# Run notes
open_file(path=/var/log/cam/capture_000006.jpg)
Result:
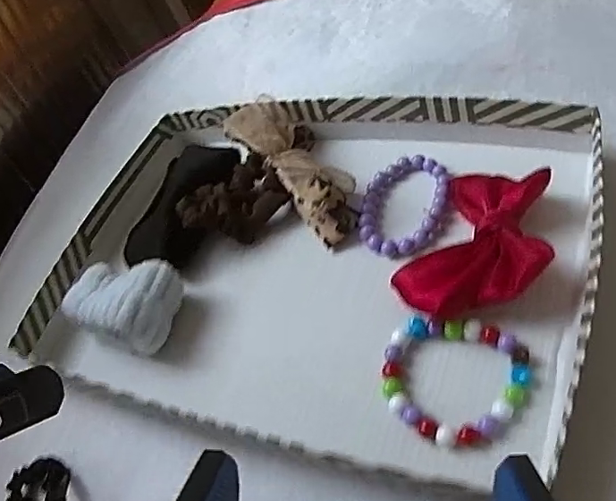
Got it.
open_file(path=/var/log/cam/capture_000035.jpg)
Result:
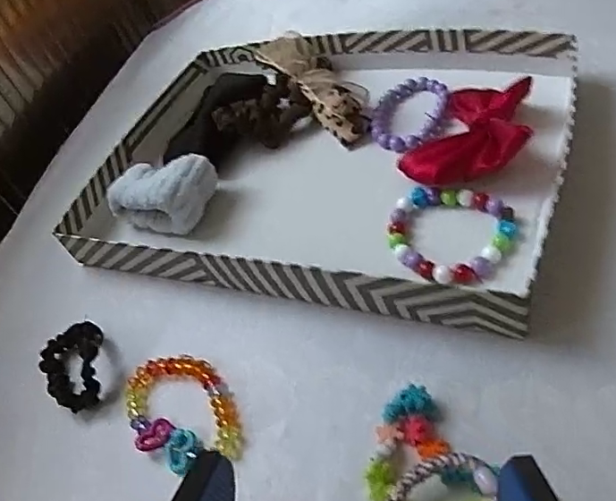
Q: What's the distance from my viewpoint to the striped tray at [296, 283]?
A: About 28.1 cm.
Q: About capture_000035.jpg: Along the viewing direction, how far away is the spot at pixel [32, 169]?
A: About 62.6 cm.
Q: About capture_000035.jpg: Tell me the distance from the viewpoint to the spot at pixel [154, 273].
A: About 35.0 cm.
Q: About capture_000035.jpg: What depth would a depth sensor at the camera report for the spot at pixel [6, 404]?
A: About 33.7 cm.
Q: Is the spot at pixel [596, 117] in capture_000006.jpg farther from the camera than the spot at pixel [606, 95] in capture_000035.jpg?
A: No.
